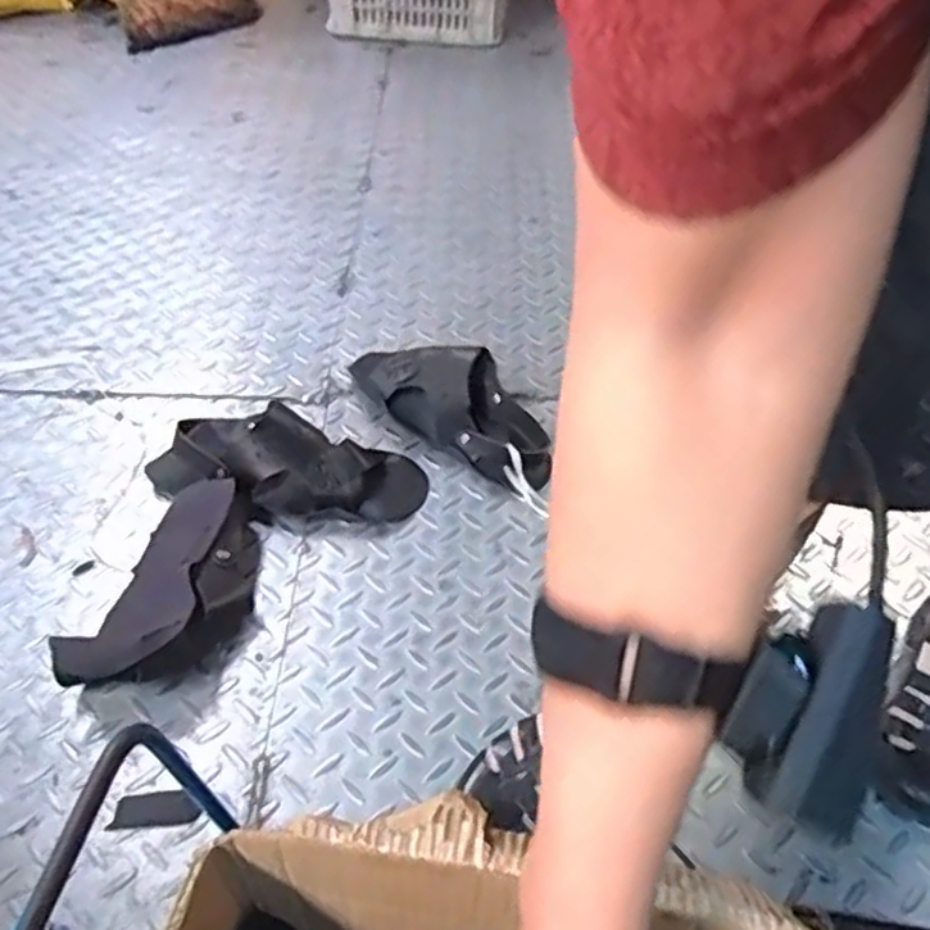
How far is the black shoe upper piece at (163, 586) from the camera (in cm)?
77.3
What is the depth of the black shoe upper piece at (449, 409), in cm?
92.9
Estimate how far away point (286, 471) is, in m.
0.836
